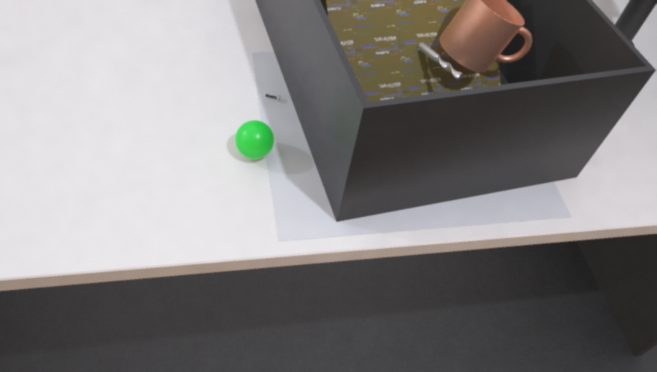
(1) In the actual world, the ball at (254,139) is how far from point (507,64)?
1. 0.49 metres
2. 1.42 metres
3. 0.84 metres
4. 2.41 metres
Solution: 1
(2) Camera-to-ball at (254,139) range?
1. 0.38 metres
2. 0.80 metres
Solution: 2
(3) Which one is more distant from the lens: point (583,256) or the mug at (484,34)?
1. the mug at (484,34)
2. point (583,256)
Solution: 2
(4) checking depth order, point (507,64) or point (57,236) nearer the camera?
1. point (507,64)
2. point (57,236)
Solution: 2
